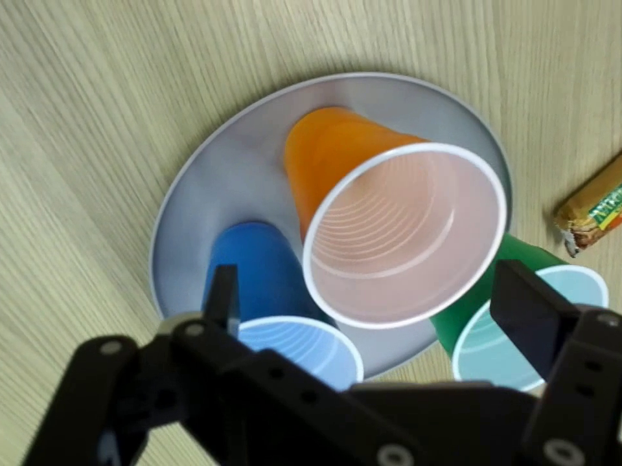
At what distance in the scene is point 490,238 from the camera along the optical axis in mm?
224

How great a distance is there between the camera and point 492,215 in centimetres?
21.9

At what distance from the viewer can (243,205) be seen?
1.024 feet

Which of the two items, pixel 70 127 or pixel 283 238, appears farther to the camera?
pixel 283 238

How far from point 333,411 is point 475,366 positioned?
26.0 cm

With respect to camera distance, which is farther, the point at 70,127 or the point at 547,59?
the point at 547,59

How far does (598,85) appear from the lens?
0.341 metres

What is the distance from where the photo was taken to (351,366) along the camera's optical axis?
9.62 inches

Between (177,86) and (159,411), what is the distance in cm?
20.7

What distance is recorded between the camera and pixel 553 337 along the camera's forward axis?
0.431 ft

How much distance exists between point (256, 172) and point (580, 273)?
0.189 metres

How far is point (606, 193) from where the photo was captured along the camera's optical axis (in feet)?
1.209

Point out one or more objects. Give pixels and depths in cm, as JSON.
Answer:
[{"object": "gray plate", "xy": [240, 162], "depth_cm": 29.4}, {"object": "blue cup", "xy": [267, 266], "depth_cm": 26.4}]

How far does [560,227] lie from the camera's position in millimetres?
382

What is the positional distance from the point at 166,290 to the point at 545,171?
293 millimetres

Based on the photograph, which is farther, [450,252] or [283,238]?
[283,238]

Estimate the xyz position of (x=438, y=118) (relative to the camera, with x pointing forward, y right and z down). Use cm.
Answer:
(31.2, 8.2, -7.4)

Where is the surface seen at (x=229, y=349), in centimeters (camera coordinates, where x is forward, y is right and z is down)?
(10.3, -1.8, 2.5)
